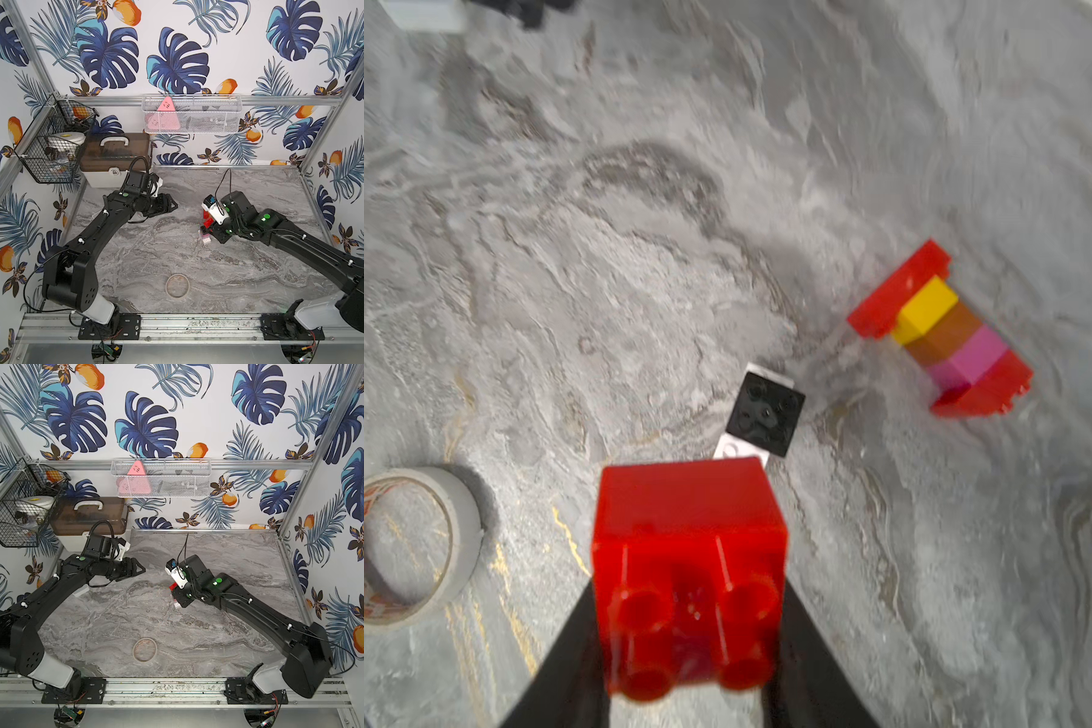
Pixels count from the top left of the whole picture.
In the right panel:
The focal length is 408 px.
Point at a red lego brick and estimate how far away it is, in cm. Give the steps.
Position in the image: (690, 553)
Opposite edges: (595, 586), (784, 573)
Span in pixels = √((784 − 595)² + (586 − 573)²) = 189 px
Physical span ≈ 3.3 cm
Depth = focal length × physical span / span in pixels = 408 × 3.3 / 189 = 7.1 cm
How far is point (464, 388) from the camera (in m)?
0.288
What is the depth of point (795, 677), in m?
0.066
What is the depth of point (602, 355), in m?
0.288
